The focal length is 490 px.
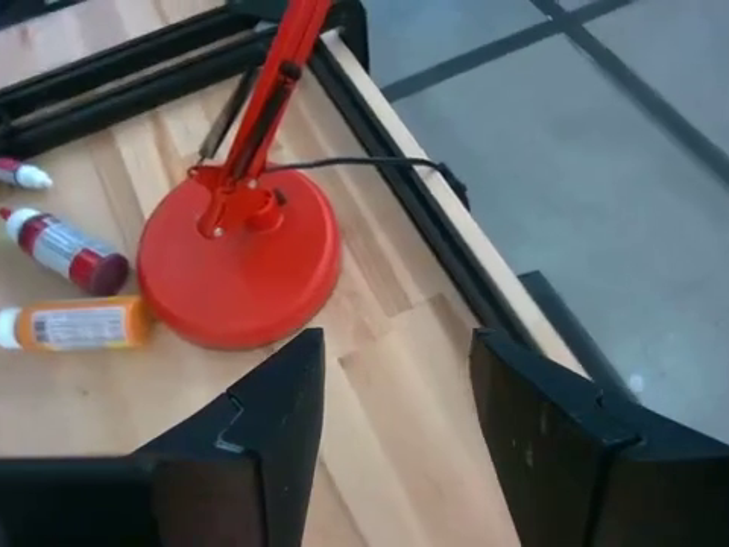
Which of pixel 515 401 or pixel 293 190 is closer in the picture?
pixel 515 401

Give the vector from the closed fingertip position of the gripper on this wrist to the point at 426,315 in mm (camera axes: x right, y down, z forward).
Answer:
(33, 11, 237)

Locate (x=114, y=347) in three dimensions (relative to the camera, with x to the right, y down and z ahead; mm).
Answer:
(-169, 50, 331)

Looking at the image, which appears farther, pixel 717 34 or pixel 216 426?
pixel 717 34

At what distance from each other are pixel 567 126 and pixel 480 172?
0.33 metres

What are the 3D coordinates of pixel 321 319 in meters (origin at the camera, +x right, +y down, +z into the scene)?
(-0.031, 0.033, 0.349)

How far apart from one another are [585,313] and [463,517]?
1.09 metres

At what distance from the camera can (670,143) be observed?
4.843 ft

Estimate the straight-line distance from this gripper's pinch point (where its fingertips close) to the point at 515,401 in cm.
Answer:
2.8

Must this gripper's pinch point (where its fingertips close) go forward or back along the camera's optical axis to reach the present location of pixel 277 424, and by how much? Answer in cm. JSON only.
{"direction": "back", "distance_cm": 4.3}

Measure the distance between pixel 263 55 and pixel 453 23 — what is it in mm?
1530

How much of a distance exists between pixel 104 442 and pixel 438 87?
5.068 feet

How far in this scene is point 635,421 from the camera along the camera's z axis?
68mm

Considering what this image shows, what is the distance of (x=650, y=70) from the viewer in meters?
1.61

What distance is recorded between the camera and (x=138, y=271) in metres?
0.35

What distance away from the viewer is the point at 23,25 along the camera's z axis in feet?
1.68

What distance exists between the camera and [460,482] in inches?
11.77

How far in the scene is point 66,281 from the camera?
0.37 metres

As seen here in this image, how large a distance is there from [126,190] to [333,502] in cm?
29.5

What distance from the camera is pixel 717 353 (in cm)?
119.2

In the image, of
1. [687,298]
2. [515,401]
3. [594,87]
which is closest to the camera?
[515,401]

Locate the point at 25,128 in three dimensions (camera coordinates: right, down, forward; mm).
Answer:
(-298, -127, 426)

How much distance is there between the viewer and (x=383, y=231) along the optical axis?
37.8 cm

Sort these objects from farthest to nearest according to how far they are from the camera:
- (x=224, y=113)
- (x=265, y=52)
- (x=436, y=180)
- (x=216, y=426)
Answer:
(x=265, y=52) > (x=436, y=180) > (x=224, y=113) > (x=216, y=426)

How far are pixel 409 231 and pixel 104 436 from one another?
25.4cm

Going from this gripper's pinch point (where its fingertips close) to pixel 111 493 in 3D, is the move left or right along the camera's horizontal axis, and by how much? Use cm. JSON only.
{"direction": "left", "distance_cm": 2.8}
